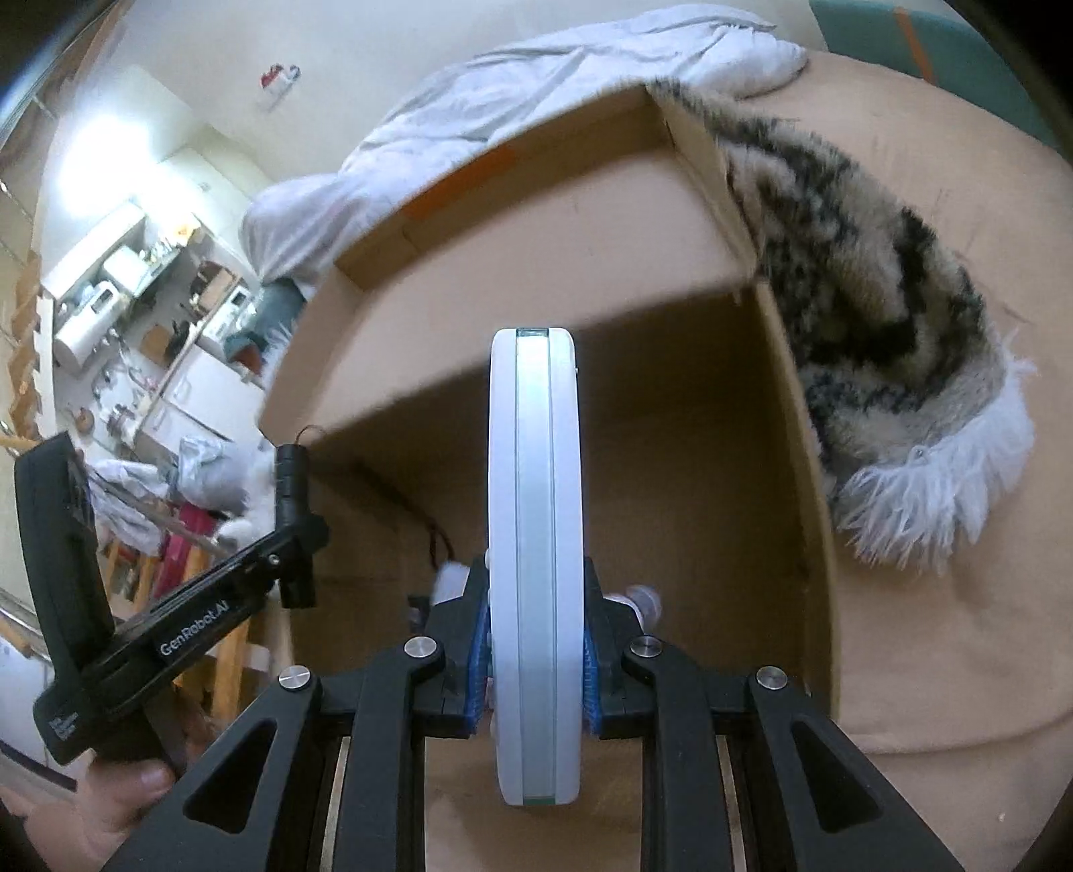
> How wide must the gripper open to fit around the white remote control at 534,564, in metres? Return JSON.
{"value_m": 0.022}
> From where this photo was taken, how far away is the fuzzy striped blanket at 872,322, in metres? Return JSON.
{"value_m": 0.158}
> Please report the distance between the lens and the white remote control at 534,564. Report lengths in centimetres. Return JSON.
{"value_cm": 9.0}
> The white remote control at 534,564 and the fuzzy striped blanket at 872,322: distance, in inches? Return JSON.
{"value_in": 8.6}
